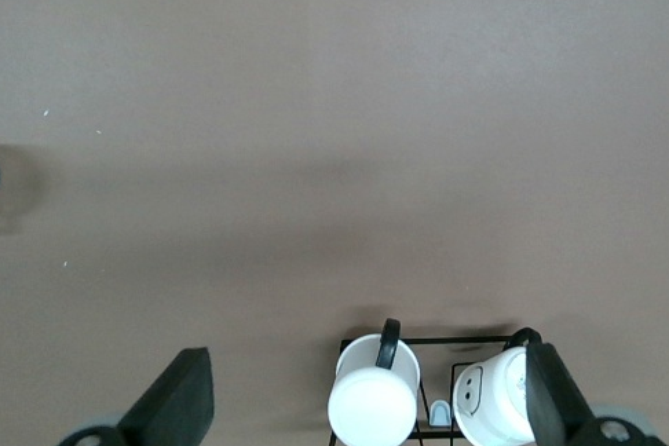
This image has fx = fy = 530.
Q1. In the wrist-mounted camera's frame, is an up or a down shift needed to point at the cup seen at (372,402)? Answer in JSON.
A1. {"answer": "down"}

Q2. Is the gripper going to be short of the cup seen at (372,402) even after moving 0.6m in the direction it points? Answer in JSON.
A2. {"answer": false}

